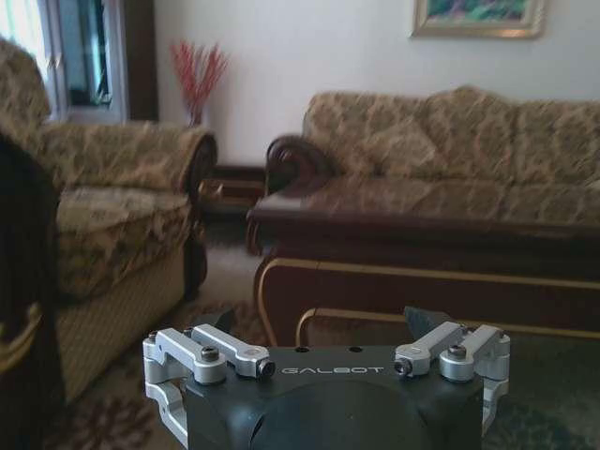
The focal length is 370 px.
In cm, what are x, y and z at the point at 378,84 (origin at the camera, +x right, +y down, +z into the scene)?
(52.5, -98.9, 250.3)

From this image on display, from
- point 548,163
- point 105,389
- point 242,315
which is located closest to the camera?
point 105,389

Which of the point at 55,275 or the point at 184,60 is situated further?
the point at 184,60

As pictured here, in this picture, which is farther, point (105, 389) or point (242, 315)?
point (242, 315)

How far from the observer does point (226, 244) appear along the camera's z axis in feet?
7.343

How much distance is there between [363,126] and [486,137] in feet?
2.409

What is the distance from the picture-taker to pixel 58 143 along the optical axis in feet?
4.309

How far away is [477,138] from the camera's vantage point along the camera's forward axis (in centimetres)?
220.0

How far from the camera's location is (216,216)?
2695 millimetres

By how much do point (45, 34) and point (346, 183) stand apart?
233.4 centimetres

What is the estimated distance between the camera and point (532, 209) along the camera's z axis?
730 millimetres

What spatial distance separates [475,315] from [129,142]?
120.6 centimetres

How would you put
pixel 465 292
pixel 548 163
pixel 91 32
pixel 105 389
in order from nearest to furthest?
pixel 465 292, pixel 105 389, pixel 548 163, pixel 91 32

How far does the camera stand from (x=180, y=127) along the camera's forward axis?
4.334 ft

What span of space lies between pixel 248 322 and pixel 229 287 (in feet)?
1.125

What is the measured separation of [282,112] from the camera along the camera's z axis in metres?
2.616

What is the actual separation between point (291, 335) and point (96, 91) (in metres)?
2.422

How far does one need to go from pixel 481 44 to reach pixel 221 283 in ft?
7.308

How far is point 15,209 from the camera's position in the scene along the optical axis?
0.597 meters

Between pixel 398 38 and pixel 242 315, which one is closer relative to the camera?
pixel 242 315

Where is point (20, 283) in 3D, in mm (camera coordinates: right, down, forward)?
(-480, 91, 626)

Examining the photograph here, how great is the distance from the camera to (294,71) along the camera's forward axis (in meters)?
2.548

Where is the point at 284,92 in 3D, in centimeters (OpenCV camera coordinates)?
(-11.6, -96.7, 258.5)
